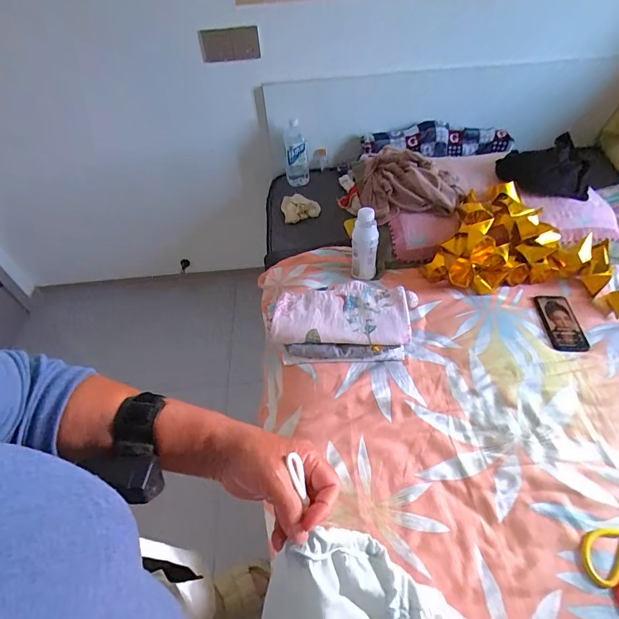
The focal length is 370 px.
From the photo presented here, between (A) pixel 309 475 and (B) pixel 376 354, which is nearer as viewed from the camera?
(A) pixel 309 475

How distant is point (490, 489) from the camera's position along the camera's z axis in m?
0.632

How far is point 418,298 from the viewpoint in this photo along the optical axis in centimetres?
87.2

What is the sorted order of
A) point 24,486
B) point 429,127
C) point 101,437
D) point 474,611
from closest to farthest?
point 24,486 → point 101,437 → point 474,611 → point 429,127

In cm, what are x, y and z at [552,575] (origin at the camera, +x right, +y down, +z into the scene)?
(36.3, 39.6, 55.3)

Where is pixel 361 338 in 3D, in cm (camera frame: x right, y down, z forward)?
(10.7, 6.0, 76.3)

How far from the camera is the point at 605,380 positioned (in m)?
0.748

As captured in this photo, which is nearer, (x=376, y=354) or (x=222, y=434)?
(x=222, y=434)

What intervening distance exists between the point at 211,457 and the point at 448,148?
1.207m

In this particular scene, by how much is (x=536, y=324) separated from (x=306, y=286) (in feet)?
1.773

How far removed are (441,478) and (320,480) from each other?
16.72 inches

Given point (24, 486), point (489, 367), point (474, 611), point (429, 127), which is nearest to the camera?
point (24, 486)

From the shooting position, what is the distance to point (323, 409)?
2.391ft

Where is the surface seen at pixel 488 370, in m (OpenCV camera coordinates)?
(0.368, 0.125, 0.763)

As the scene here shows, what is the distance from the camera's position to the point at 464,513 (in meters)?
0.614

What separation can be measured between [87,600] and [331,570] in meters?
0.248

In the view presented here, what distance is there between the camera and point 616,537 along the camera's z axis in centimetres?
58.0

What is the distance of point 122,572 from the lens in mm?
204

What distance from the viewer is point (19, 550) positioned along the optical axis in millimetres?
173

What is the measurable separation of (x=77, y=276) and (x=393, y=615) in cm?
173.5

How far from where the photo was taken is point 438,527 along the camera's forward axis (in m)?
0.603

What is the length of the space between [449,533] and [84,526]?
0.579m

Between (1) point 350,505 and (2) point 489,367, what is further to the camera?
(2) point 489,367
